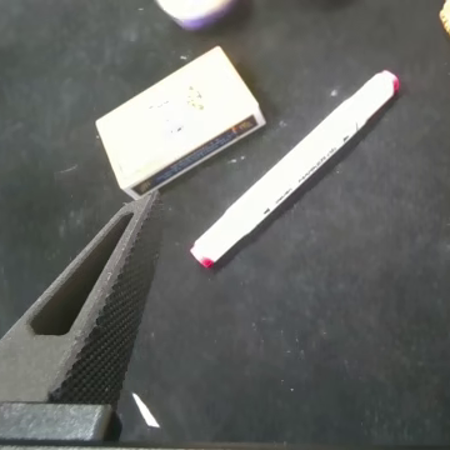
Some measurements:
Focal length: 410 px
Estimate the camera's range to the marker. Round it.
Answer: Around 22 centimeters.
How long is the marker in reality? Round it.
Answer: 15 centimeters or so.
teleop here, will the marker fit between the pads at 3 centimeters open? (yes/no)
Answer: yes
